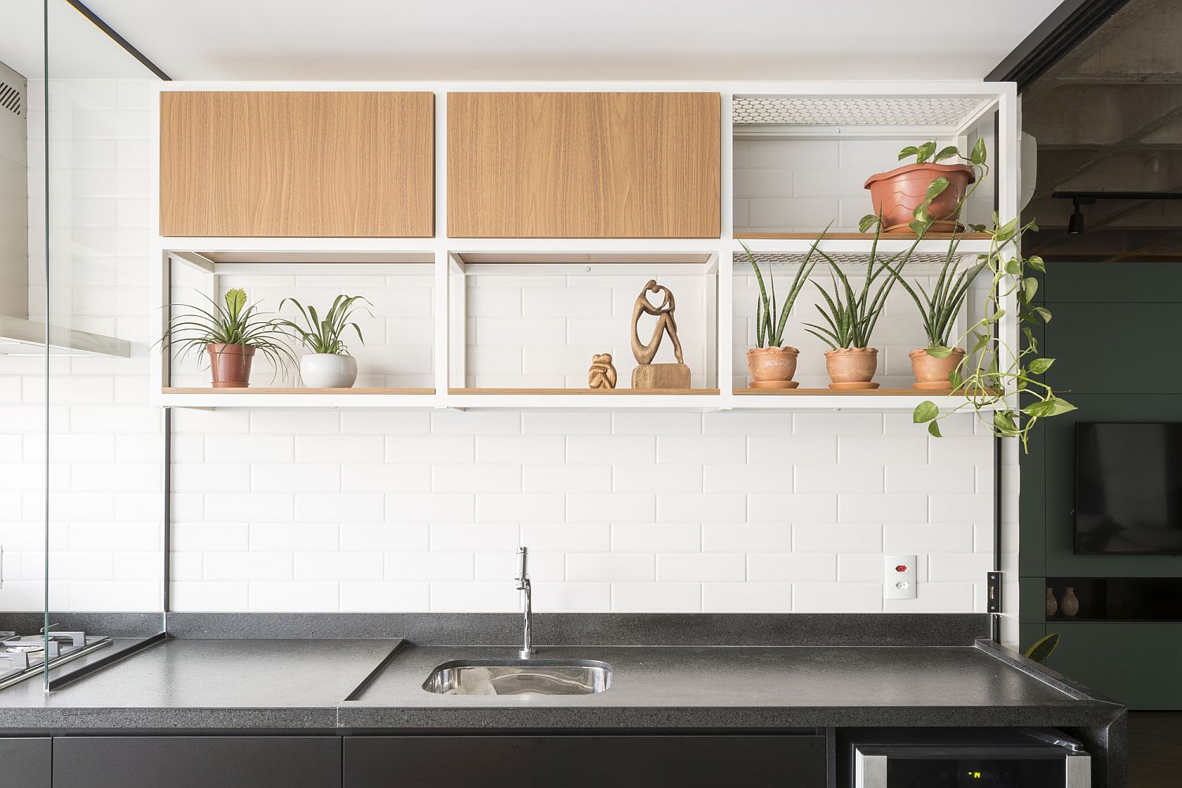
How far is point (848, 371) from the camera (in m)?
1.907
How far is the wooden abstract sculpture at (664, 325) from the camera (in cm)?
195.9
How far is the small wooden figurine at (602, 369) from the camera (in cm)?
195.8
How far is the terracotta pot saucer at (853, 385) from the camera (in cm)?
190.4
